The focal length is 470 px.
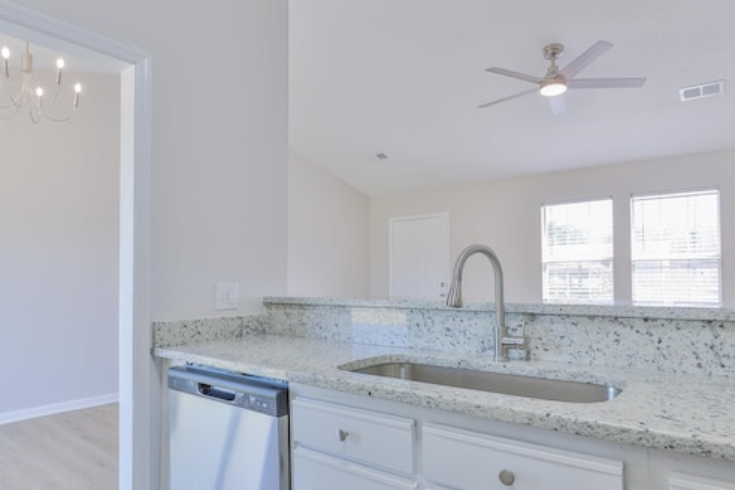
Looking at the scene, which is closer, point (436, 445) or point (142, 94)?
point (436, 445)

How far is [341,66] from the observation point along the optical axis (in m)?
4.60

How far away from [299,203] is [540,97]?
351 centimetres

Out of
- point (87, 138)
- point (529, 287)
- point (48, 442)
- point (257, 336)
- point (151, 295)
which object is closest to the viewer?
point (151, 295)

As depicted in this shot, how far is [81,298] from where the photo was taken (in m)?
3.95

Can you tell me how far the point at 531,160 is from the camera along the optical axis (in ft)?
20.0

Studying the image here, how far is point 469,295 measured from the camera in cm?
689

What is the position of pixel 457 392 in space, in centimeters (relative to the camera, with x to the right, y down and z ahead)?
(21, 35, 112)

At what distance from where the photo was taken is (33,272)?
3.66 m

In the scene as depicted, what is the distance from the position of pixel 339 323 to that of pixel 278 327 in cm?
36

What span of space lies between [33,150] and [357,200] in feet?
16.2

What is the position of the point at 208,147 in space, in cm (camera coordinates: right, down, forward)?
(-70, -42, 199)

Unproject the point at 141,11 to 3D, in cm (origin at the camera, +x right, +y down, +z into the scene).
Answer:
(-88, -91, 178)

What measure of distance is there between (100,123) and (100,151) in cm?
26

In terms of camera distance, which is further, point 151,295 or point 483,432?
point 151,295

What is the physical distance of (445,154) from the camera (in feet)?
20.4

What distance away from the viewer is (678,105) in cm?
463

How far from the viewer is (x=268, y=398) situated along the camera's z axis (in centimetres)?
137

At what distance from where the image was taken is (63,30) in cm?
152

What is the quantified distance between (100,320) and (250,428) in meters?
3.39

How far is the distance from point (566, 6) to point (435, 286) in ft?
14.6

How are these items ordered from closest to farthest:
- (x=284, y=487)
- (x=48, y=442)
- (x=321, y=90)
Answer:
(x=284, y=487) < (x=48, y=442) < (x=321, y=90)

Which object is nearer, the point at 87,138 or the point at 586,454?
the point at 586,454
